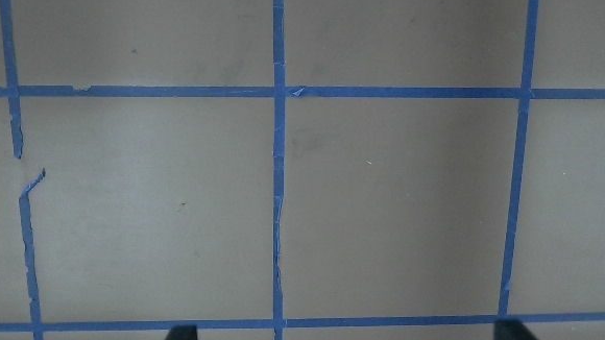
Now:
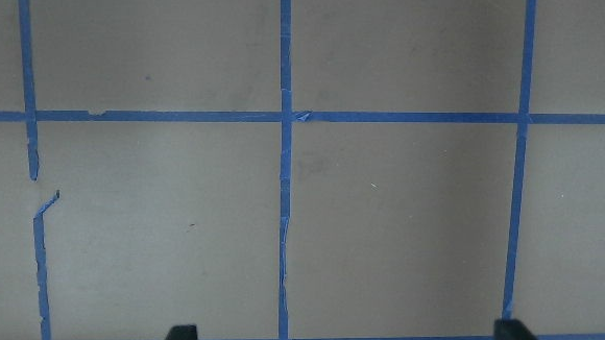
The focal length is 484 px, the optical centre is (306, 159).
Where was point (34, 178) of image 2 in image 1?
[19, 156]
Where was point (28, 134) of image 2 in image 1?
[11, 110]
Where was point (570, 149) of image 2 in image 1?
[573, 125]
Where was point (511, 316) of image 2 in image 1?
[509, 298]
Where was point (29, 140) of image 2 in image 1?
[12, 116]
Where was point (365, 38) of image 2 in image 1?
[362, 8]
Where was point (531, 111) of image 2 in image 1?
[533, 85]
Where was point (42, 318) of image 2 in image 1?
[31, 299]
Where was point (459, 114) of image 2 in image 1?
[459, 89]
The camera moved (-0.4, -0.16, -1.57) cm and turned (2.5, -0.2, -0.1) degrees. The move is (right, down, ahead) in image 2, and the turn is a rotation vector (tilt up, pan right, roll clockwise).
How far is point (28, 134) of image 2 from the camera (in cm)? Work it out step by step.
In image 1: (11, 110)
Lens distortion: small
Without the rotation = (11, 110) rotated by (-2.5, 0.2, 0.1) degrees = (14, 131)
Parallax in x = 14 - 28 = -14 px
Pixels from centre = 14 - 306 = -292 px
Depth = (focal length * move right - pixels from centre * move ahead) / parallax = (484 * (-0.4) - (-292) * (-1.57)) / (-14) = (-193.6 - 458.44) / (-14) = -652.04 / (-14) = 46.6 cm
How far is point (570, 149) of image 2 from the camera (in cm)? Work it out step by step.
In image 1: (573, 125)
Lens distortion: small
Without the rotation = (573, 125) rotated by (-2.5, 0.2, 0.1) degrees = (575, 147)
Parallax in x = 575 - 570 = 5 px, too small to triangulate
Depth ≈ 49.1 cm
